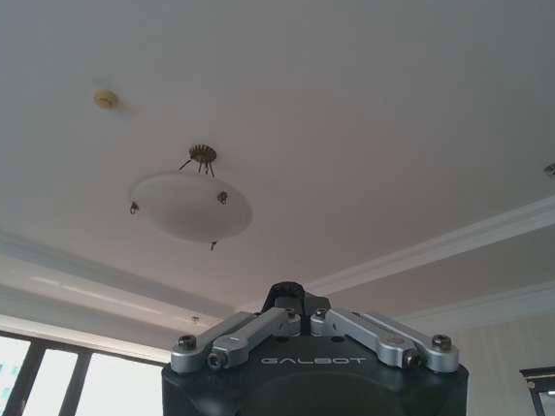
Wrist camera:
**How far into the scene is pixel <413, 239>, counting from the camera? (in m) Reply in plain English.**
From where the picture was taken, pixel <413, 239> is about 2.66m away.

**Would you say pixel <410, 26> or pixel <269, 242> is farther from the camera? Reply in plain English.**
Seen from the camera, of pixel <410, 26> and pixel <269, 242> the further one is pixel <269, 242>.

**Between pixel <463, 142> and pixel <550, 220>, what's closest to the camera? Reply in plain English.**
Of the two, pixel <463, 142> and pixel <550, 220>, the one nearest the camera is pixel <463, 142>.

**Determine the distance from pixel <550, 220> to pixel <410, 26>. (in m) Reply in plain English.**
Pixel <550, 220> and pixel <410, 26> are 1.54m apart.

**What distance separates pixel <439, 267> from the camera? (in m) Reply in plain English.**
Pixel <439, 267> lies at roughly 2.74m from the camera.

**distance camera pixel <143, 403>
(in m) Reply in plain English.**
In camera coordinates, pixel <143, 403> has a depth of 4.80m.

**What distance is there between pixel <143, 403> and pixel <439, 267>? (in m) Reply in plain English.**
Straight-line distance, pixel <143, 403> to pixel <439, 267>: 4.11m.

